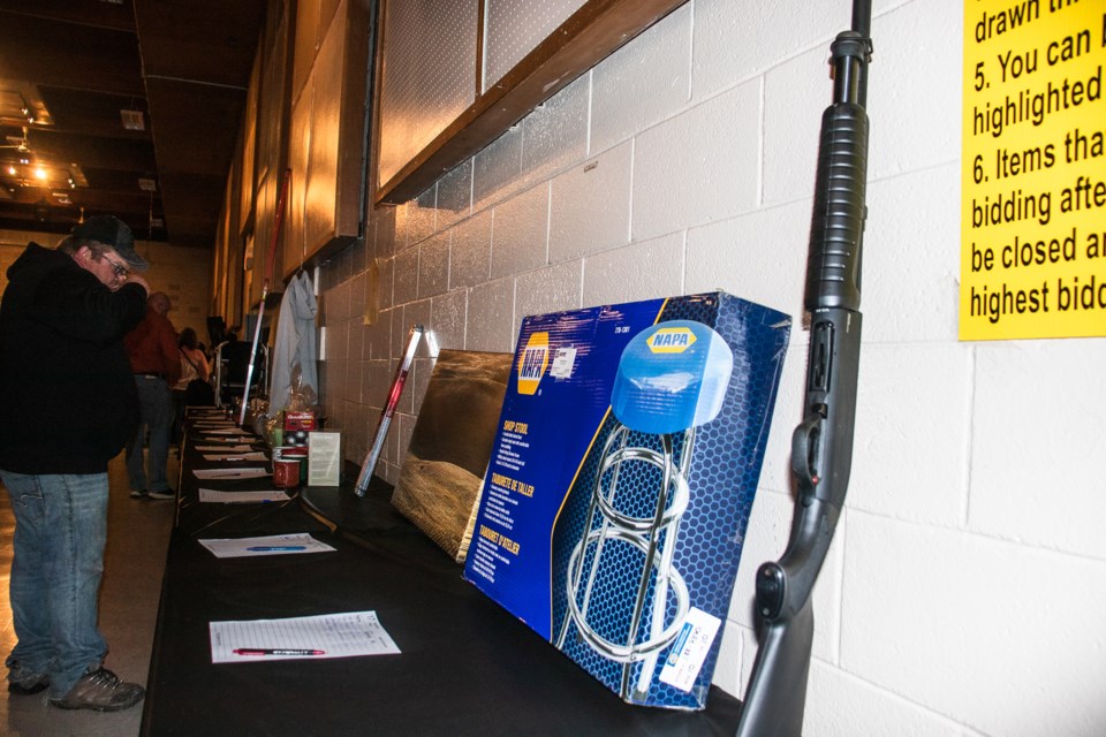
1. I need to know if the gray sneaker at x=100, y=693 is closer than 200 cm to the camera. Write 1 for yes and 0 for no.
0
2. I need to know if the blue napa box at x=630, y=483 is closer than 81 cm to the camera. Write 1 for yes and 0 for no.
0
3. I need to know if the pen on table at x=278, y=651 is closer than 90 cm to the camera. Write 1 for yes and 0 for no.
0
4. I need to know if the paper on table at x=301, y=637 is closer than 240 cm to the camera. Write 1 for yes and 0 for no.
1
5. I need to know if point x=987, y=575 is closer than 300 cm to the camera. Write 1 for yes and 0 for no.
1
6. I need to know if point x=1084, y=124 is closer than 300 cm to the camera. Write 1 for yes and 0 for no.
1
